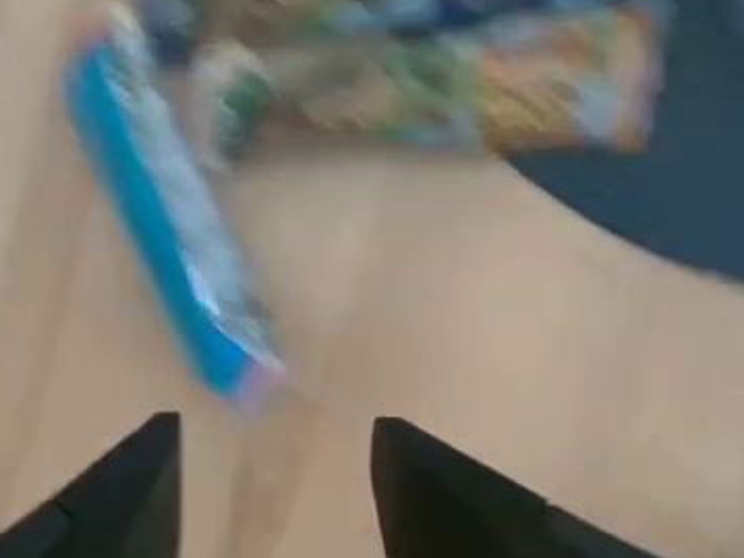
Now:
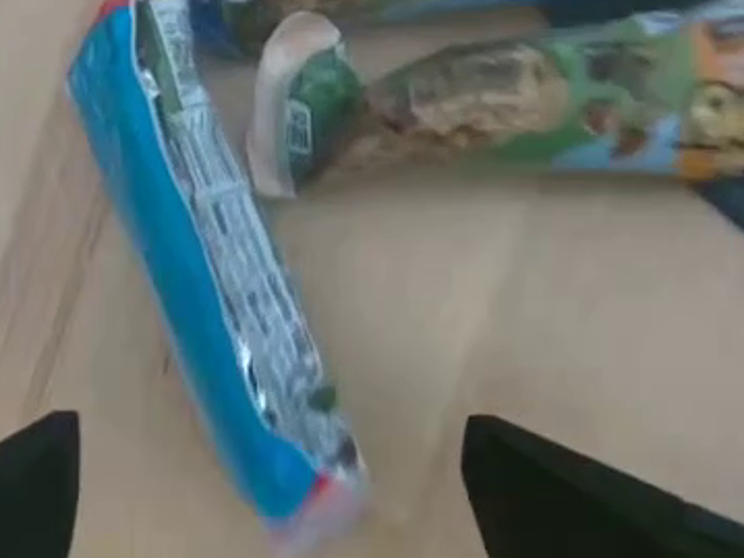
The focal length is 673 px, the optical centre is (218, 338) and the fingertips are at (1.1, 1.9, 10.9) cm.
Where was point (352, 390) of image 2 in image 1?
[273, 306]
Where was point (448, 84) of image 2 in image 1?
[324, 84]
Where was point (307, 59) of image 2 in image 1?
[232, 73]
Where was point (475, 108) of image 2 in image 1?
[342, 101]
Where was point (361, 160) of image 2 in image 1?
[267, 136]
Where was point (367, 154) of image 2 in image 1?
[272, 132]
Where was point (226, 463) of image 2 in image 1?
[188, 356]
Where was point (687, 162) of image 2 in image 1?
[479, 137]
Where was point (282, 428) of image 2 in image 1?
[226, 327]
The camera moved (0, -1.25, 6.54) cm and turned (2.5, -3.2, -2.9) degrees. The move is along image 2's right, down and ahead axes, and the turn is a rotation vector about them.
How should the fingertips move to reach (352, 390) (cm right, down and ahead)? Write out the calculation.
In image 1: (273, 306)
Lens distortion: small
Corrected for the turn = (273, 306) rotated by (-2.5, 3.2, 2.9) degrees = (312, 339)
Parallax in y = 339 - 390 = -51 px
Pixels from centre = 339 - 338 = 1 px
Depth = (focal length * move down - pixels from centre * move ahead) / parallax = (673 * (-1.25) - 1 * 6.54) / (-51) = (-841.25 - 6.54) / (-51) = -847.79 / (-51) = 16.6 cm
Right of the camera = (x - centre x) * depth / focal length = (352 - 218) * 16.6 / 673 = 3.3 cm
Down from the camera = (y - centre y) * depth / focal length = (390 - 338) * 16.6 / 673 = 1.3 cm
Offset = (right, down, depth) - fingertips = (3.3, 1.3, 16.6) - (1.1, 1.9, 10.9) = (2.2, -0.6, 5.7) cm
Would the fingertips close on that exact spot? no
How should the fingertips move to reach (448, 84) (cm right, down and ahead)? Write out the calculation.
In image 1: (324, 84)
Lens distortion: small
Corrected for the turn = (324, 84) rotated by (-2.5, 3.2, 2.9) degrees = (373, 121)
Parallax in x = 373 - 448 = -75 px
Pixels from centre = 373 - 218 = 155 px
Depth = (focal length * move right - pixels from centre * move ahead) / parallax = (673 * 0 - 155 * 6.54) / (-75) = (0 - 1013.7) / (-75) = -1013.7 / (-75) = 13.5 cm
Right of the camera = (x - centre x) * depth / focal length = (448 - 218) * 13.5 / 673 = 4.6 cm
Down from the camera = (y - centre y) * depth / focal length = (84 - 338) * 13.5 / 673 = -5.1 cm
Offset = (right, down, depth) - fingertips = (4.6, -5.1, 13.5) - (1.1, 1.9, 10.9) = (3.5, -7.0, 2.6) cm
Would the fingertips close on that exact spot? no
